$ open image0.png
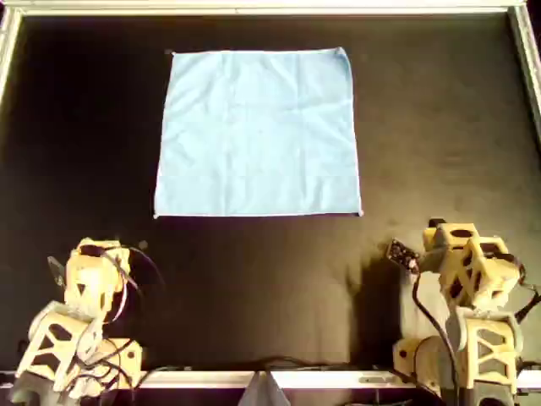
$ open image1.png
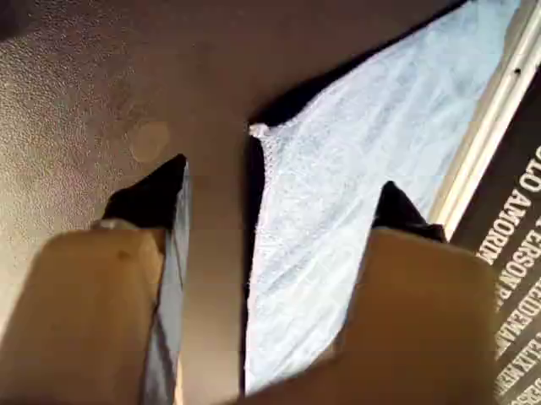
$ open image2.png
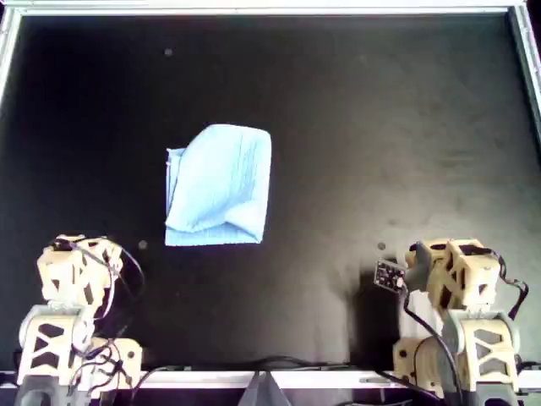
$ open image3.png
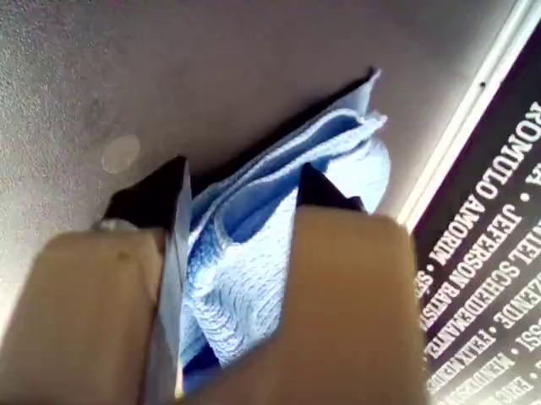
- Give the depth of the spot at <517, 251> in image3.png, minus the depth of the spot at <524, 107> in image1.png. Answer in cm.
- 9.5 centimeters
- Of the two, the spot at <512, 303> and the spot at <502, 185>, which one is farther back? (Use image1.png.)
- the spot at <512, 303>
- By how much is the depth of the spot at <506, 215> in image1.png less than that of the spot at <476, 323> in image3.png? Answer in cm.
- 11.7 centimeters
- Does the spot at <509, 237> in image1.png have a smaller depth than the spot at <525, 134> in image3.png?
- no
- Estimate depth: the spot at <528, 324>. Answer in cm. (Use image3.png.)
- 67.6 centimeters
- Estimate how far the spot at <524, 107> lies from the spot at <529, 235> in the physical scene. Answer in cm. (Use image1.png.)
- 19.5 centimeters
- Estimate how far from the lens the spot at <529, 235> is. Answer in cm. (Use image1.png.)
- 62.3 centimeters
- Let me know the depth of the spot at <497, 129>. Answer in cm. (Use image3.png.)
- 55.6 centimeters
